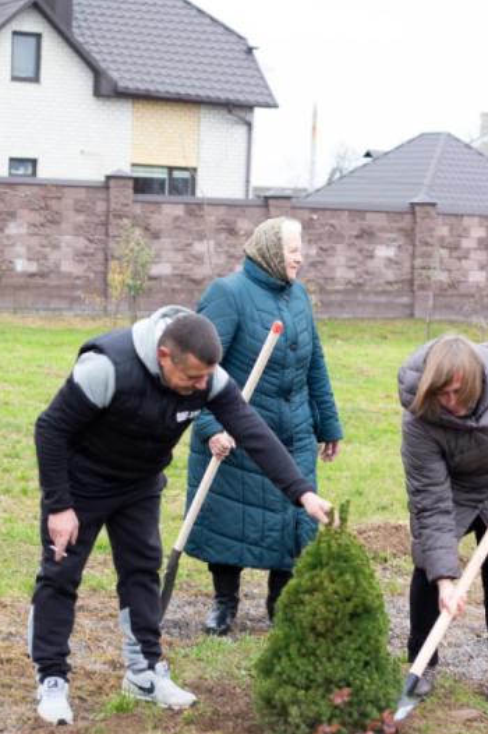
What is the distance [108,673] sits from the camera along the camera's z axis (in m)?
6.46

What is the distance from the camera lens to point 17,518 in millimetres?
9804

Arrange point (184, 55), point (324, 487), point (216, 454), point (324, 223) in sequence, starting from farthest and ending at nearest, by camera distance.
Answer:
point (184, 55) > point (324, 223) > point (324, 487) > point (216, 454)

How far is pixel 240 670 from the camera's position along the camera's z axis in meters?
6.45

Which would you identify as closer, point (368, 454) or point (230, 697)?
point (230, 697)

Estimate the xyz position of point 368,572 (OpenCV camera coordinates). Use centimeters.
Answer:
(42, 70, 530)

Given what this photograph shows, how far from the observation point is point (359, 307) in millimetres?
27778

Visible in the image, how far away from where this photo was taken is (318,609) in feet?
17.1

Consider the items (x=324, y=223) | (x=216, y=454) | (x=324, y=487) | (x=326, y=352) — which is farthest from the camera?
(x=324, y=223)

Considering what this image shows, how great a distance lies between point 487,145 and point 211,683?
5912cm

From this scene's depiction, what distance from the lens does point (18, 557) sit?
8.67 metres

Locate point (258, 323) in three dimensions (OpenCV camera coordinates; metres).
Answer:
(0.06, -0.19, 6.90)

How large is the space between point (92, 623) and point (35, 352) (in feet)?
39.9

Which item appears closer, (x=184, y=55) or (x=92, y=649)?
(x=92, y=649)

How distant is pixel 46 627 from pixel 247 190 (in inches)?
1227

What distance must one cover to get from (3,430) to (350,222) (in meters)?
15.1

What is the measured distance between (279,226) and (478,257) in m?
22.3

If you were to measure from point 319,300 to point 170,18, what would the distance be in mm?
12311

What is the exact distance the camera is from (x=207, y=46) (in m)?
36.6

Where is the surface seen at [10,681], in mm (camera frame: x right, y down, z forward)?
(-929, 1251, 6208)

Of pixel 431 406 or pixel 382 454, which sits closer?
pixel 431 406

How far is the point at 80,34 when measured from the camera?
116 feet

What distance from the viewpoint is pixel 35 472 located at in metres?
11.4
